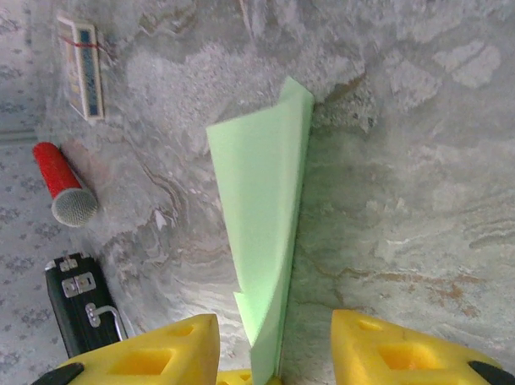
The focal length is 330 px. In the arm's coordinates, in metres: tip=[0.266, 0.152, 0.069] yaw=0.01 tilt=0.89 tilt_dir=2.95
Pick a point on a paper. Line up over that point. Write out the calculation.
Paper: at (262, 187)
Spot straight below the gripper: (384, 267)
Gap right in the image ≈ -0.068 m
Gap up in the image ≈ 0.022 m
Image right, in the arm's axes = (cos(yaw), sin(yaw)) = (cos(0.01), sin(0.01)) = (1.000, 0.010)
Image up, in the arm's axes = (-sin(yaw), cos(yaw)) = (-0.010, 1.000)
Move = gap right × image right + gap up × image up = -0.068 × (1.000, 0.010) + 0.022 × (-0.010, 1.000) = (-0.068, 0.021) m
New position = tip + move = (0.266, 0.152) + (-0.068, 0.021) = (0.198, 0.173) m
Distance to move = √((-0.068)² + 0.021²) = 0.071 m
Lined up to begin with (within 0.02 m)? 0.071 ≥ 0.02, so no
